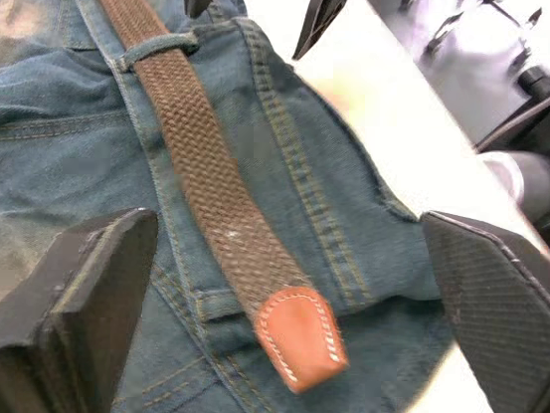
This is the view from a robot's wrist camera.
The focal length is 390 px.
range to the surface at (454, 250): 8.6 centimeters
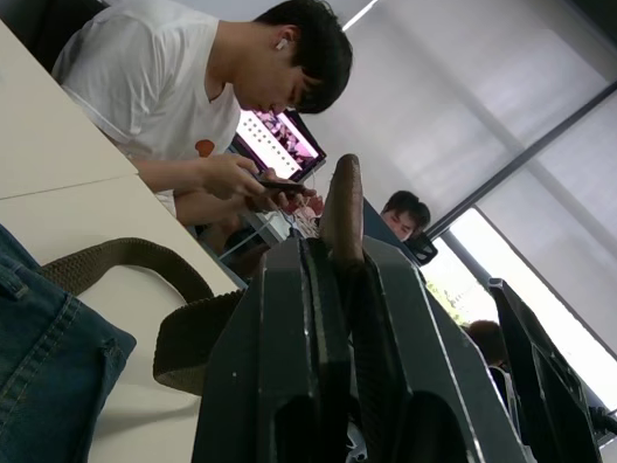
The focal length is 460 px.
range to the surface at (255, 35): 93.0 centimeters
